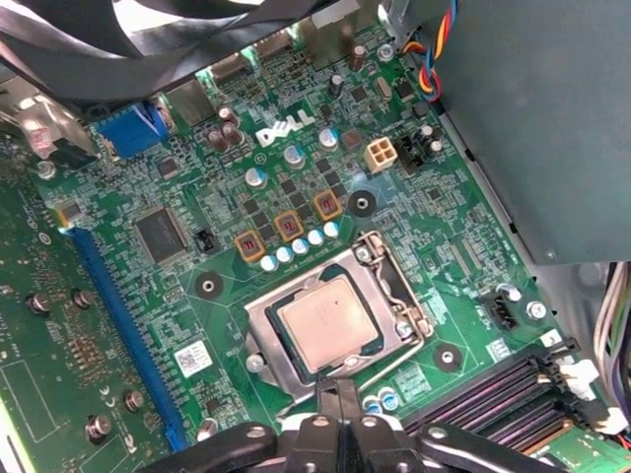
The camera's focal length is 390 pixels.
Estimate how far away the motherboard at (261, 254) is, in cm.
16.9
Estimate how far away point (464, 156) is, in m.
0.183
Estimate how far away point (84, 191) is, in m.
0.170
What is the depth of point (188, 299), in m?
0.166
